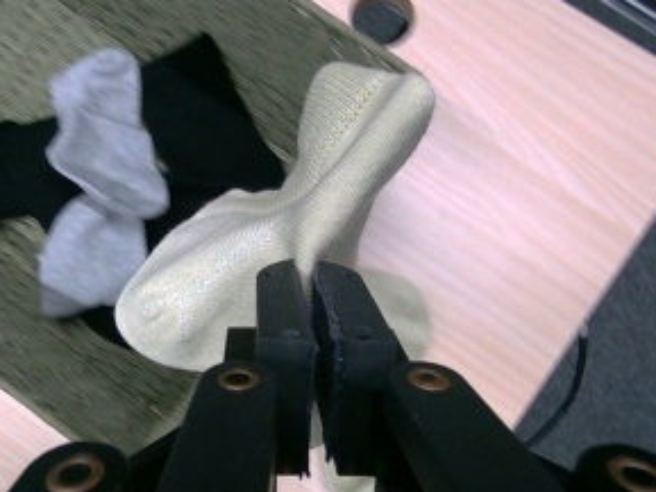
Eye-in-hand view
How much is the width of the light grey sock at <103, 146>, in centimeters? Format: JSON
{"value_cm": 7.4}
Which is the more faraway one, the light grey sock at <103, 146> or the pale yellow-green cotton sock at <184, 300>? Format: JSON
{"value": "light grey sock"}
